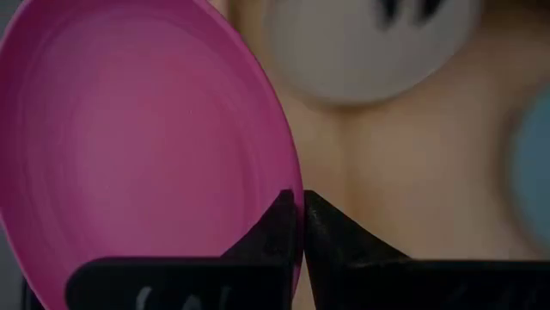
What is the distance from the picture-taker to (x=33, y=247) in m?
0.160

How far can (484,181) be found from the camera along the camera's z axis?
0.221 metres

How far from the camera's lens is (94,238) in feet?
0.523

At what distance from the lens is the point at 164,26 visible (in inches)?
4.93

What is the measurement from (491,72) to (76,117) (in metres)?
0.304

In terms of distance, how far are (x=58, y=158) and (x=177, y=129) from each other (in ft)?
0.269

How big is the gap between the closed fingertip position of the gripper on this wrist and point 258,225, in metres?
0.038

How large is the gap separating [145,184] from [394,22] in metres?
0.258

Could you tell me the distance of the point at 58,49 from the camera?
141mm

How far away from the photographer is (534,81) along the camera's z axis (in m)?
0.220

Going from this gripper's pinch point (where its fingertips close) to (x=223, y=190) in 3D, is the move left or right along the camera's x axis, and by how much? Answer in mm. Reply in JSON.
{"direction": "left", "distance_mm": 35}

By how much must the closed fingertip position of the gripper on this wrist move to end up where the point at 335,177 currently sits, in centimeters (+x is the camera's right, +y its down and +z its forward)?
(4.4, -0.1, 14.9)

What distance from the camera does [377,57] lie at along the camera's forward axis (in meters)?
0.263

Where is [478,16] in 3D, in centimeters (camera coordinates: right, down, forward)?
(17.5, -12.3, 24.0)

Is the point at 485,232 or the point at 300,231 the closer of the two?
the point at 300,231

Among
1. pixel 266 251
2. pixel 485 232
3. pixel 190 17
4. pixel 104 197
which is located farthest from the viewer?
pixel 485 232

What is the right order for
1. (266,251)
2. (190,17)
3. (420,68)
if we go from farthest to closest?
(420,68)
(190,17)
(266,251)

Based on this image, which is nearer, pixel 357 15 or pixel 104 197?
pixel 104 197

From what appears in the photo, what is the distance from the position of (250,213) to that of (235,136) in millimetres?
36

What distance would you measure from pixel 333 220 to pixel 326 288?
1.8 centimetres

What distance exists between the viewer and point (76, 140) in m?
0.155

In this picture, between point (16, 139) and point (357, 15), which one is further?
point (357, 15)

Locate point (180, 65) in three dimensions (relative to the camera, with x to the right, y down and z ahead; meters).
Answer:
(-0.045, -0.043, 0.129)

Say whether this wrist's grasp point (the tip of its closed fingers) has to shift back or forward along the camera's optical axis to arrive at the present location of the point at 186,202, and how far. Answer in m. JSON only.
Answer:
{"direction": "forward", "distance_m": 0.030}

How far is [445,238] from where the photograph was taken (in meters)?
0.223

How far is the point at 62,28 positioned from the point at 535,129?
12.58 inches

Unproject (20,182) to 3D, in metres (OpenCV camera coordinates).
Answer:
(-0.147, 0.014, 0.158)
